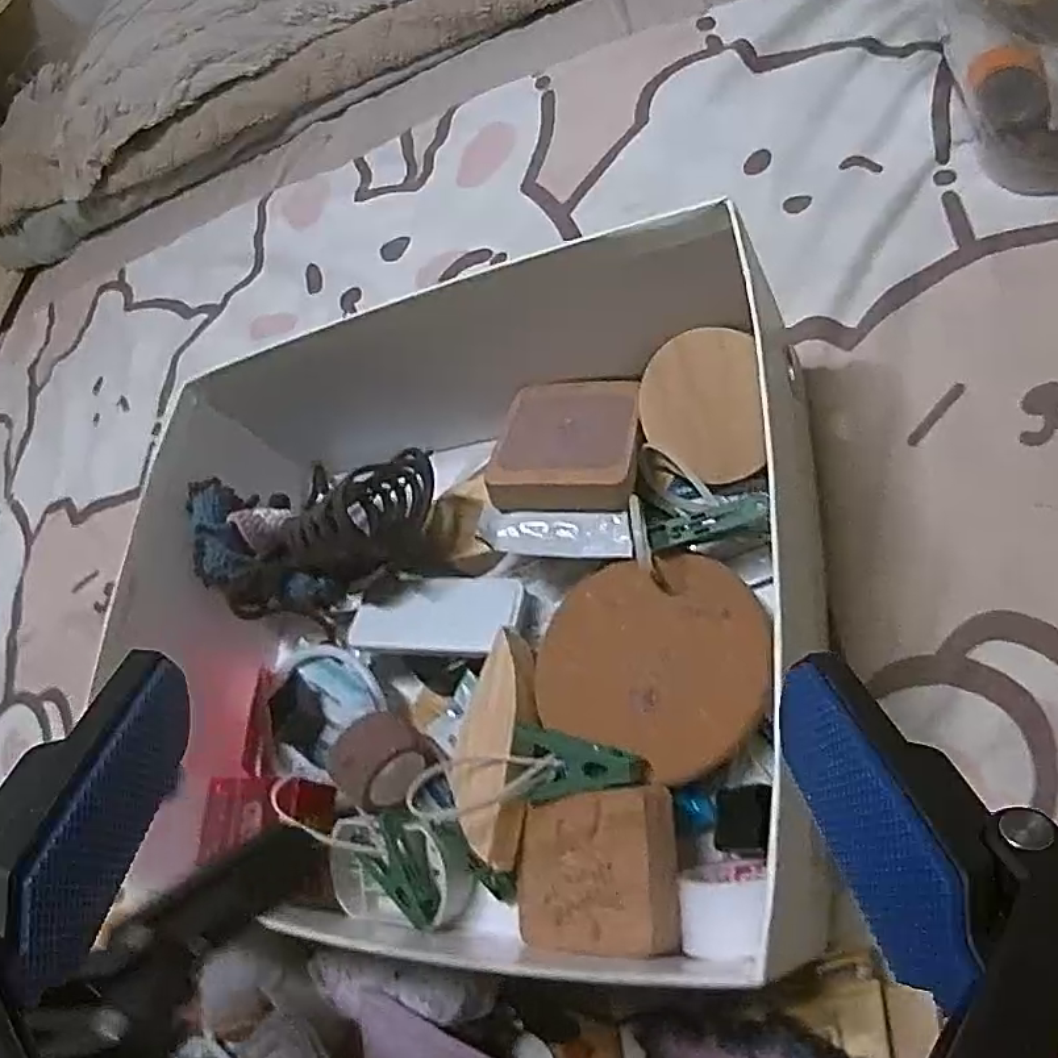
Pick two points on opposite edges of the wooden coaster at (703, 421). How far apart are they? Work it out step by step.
True span ≈ 6.7 cm
Opposite edges: (693, 329), (706, 483)
Span in the image = √((706 - 693)² + (483 - 329)²) = 155 px
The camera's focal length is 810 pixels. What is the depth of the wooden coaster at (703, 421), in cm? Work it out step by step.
Distance from the camera = focal length × true span / span in the image = 810 × 6.7 / 155 = 35.0 cm
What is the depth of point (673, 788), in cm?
29.0
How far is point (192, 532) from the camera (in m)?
0.419
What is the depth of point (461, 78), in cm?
67.9
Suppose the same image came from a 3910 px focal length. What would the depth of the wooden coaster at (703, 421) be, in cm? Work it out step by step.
Distance from the camera = focal length × true span / span in the image = 3910 × 6.7 / 155 = 169.0 cm
